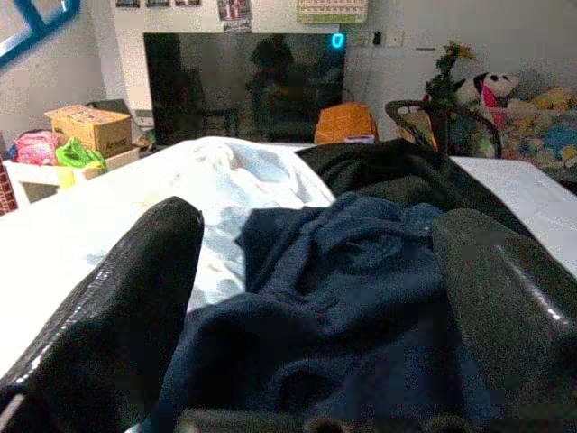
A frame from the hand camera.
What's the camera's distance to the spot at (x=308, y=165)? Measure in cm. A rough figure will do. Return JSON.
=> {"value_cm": 35}
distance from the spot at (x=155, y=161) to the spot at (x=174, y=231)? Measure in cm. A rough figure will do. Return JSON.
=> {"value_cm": 26}
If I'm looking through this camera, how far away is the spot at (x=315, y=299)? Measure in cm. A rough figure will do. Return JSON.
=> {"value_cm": 16}
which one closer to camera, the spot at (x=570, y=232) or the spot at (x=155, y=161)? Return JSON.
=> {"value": "spot at (x=155, y=161)"}
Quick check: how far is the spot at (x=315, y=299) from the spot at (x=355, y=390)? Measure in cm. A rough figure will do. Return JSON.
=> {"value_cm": 4}
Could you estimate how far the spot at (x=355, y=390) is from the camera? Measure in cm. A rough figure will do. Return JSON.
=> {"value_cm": 13}
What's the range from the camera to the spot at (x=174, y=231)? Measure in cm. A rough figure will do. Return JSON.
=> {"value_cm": 8}
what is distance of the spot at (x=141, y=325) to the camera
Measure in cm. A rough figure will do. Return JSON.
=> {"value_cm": 7}
